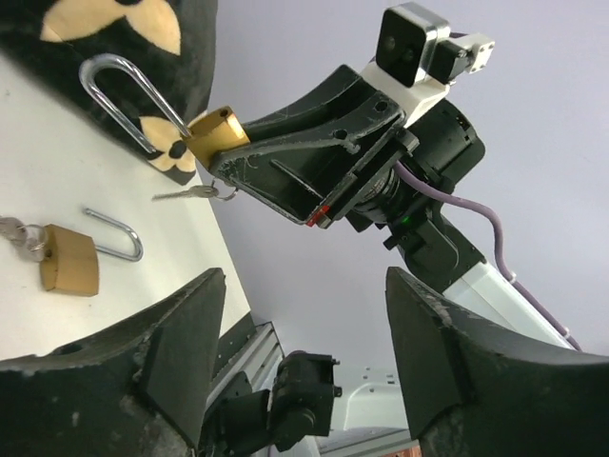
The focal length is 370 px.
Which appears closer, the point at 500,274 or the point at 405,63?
the point at 405,63

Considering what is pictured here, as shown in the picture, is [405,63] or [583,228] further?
[583,228]

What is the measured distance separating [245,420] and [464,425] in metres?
0.400

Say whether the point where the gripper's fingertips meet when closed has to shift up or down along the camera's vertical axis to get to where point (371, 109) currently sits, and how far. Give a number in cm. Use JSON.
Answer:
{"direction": "up", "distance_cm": 9.4}

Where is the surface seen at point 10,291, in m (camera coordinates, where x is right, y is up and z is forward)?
(-0.215, -0.046, 0.264)

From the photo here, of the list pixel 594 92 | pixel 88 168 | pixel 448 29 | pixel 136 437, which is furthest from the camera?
pixel 594 92

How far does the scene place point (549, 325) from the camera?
0.369 m

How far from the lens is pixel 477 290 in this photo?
342mm

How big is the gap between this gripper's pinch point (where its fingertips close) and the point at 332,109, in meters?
0.139

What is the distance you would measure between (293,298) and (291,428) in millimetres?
358

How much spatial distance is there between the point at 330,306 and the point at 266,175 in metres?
0.540

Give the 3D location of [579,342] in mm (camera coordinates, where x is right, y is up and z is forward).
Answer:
(486, -206, 661)

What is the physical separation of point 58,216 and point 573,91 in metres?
0.773

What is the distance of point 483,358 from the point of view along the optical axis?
0.067 m

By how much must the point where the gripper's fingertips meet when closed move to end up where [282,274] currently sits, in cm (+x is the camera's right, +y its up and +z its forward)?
(-5.3, -7.3, 58.9)

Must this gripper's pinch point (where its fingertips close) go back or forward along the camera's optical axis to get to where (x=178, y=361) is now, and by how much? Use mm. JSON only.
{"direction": "back", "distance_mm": 53}

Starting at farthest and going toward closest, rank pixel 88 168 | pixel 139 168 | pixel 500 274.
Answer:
pixel 139 168, pixel 88 168, pixel 500 274

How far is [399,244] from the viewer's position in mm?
331

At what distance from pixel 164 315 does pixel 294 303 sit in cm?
65.5

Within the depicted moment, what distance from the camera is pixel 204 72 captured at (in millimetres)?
475

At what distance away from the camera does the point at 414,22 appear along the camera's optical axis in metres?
0.230

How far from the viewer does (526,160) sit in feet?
2.130

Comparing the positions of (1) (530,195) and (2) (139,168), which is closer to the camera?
(2) (139,168)

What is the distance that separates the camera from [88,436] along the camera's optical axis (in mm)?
61

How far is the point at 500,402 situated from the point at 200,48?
1.616 ft

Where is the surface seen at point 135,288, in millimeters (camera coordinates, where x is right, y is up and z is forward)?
(-188, -66, 397)

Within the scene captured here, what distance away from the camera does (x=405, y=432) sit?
70.9cm
